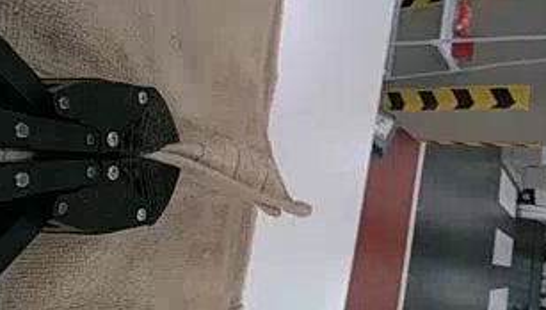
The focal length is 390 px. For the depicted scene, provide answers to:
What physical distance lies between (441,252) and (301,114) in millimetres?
3654

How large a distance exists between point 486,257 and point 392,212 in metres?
3.48

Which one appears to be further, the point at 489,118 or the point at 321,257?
the point at 489,118

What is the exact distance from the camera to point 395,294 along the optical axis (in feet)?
8.97

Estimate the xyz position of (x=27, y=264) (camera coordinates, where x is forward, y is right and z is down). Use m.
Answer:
(0.200, -0.119, 0.053)

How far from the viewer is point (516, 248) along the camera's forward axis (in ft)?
23.81

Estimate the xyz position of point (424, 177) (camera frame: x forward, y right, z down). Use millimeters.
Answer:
(3050, 1237, 182)

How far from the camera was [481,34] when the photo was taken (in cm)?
195.1

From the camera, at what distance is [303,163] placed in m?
0.38

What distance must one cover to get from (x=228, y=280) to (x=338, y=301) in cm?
19.2

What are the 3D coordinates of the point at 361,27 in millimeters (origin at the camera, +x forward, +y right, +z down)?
(445, 105, -150)

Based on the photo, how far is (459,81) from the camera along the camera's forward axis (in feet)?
6.38

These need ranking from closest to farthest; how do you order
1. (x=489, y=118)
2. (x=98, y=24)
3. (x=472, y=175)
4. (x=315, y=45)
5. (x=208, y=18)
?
1. (x=98, y=24)
2. (x=208, y=18)
3. (x=315, y=45)
4. (x=489, y=118)
5. (x=472, y=175)

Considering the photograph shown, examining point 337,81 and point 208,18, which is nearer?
point 208,18

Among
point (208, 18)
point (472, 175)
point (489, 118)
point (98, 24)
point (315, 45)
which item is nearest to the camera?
point (98, 24)

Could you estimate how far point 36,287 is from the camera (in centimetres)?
20.3

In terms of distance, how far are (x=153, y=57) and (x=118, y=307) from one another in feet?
0.49

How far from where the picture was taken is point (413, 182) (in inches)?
113.18

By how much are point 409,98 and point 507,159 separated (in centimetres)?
485.0

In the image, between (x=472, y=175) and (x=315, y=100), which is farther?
(x=472, y=175)

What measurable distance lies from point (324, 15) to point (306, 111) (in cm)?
10.3

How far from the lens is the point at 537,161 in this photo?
6.24 meters

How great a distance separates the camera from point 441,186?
3.42m
